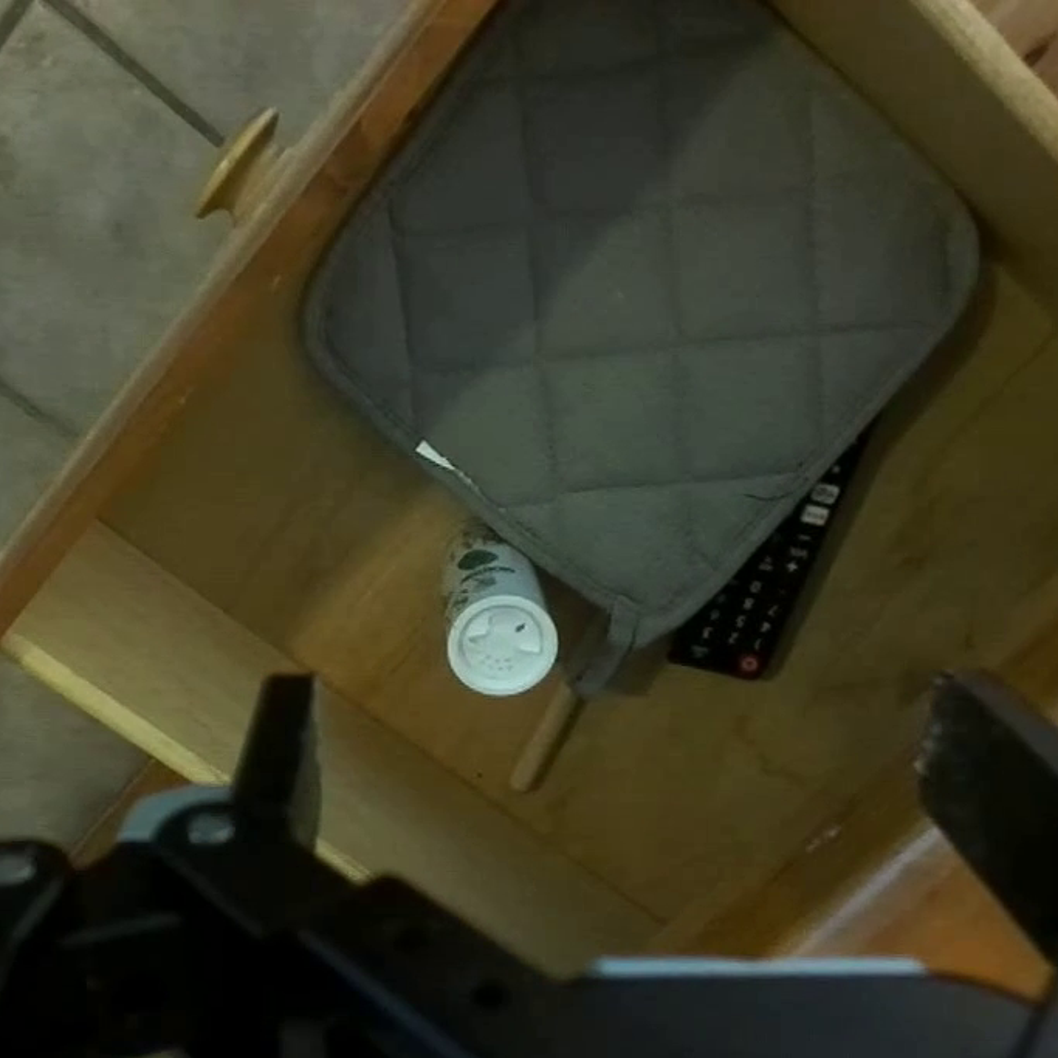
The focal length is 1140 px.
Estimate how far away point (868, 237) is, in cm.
42.0
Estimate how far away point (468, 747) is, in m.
0.53
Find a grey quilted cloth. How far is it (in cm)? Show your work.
Location: (646, 276)
Endpoints: (439, 477), (831, 71)
Size in the image = √((831 − 439)² + (477 − 71)²) = 564 px
Physical size ≈ 20.4 cm
Depth = focal length × physical size ÷ size in the image = 1140 × 20.4 ÷ 564 = 41.2 cm
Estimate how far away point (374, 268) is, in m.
0.44
